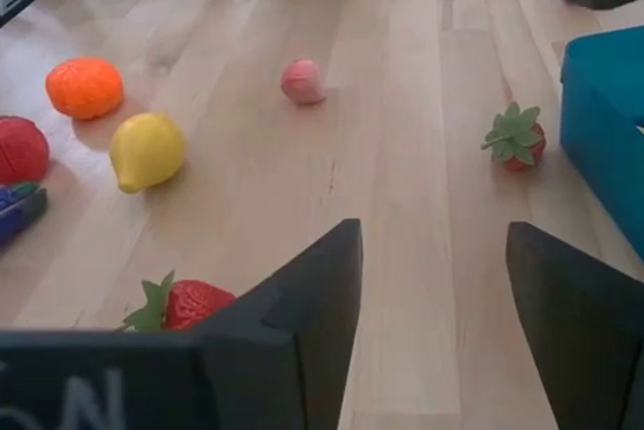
What gripper opening do I need for the strawberry at pixel (516, 138)?
~1.3 in
Checking: how far is the yellow lemon at pixel (148, 145) from my camera right now?
~11.1 in
If I'm looking through this camera, how far away is the strawberry at pixel (516, 138)?
~10.9 in
Length of the straight line joining the yellow lemon at pixel (148, 145) and the strawberry at pixel (516, 138)?
~9.0 in
